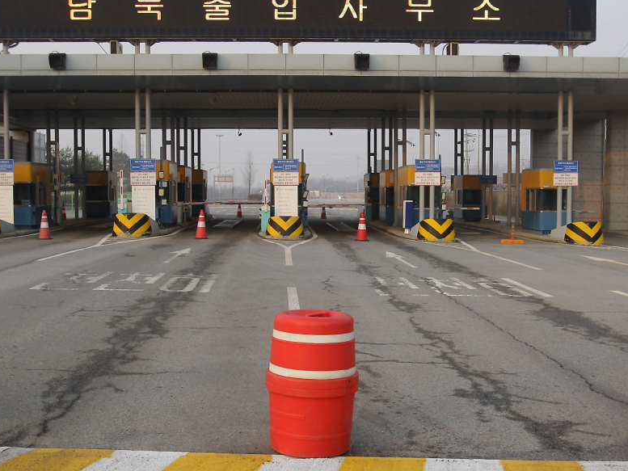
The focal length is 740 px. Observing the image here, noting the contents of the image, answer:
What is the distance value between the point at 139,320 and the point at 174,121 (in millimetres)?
35854

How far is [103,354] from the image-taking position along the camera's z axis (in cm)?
790

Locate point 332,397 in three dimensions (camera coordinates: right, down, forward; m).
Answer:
(0.12, 1.04, 4.76)

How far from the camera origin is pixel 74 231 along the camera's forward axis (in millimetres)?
31386

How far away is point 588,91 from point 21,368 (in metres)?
27.0

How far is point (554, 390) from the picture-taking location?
267 inches

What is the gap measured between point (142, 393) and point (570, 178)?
83.9 feet

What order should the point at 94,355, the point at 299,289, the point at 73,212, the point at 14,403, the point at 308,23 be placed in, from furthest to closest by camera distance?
1. the point at 73,212
2. the point at 308,23
3. the point at 299,289
4. the point at 94,355
5. the point at 14,403

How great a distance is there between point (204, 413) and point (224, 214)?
6206 cm

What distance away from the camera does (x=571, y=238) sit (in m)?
27.2

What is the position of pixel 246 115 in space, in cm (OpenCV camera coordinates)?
(-370, -649, 4015)

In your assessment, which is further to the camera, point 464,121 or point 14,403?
point 464,121

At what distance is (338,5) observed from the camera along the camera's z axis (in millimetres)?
28204

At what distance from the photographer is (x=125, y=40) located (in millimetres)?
28410

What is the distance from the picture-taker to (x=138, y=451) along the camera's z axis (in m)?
4.98

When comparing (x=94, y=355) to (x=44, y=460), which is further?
(x=94, y=355)

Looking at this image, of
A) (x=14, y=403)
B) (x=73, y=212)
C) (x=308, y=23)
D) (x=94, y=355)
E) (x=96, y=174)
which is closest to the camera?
(x=14, y=403)

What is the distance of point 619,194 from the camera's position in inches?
1382

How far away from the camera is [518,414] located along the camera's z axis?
6035 millimetres

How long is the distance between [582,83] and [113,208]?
101 feet

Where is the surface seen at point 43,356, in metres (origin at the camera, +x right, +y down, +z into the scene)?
(-2.87, 1.28, 7.73)

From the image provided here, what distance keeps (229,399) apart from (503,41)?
25653 millimetres
